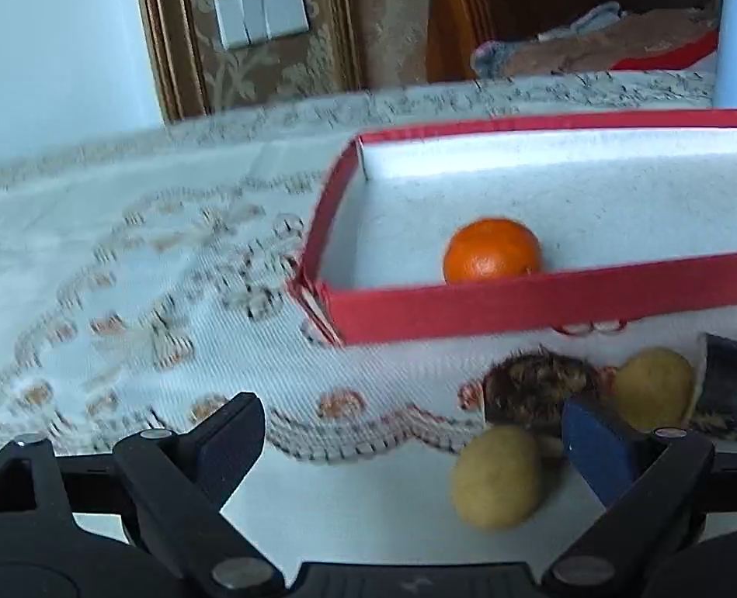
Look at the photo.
**Question:** Find the embroidered cloth and give the pixel. Don't guess: give 'N/A' if it isn't shown.
**Answer:** (71, 251)

**Question:** Looking at this photo, what's the depth of the red tray seen at (575, 299)? No need to be exact. Don't guess: give 'N/A' if it isn't shown.
**Answer:** Roughly 22 cm.

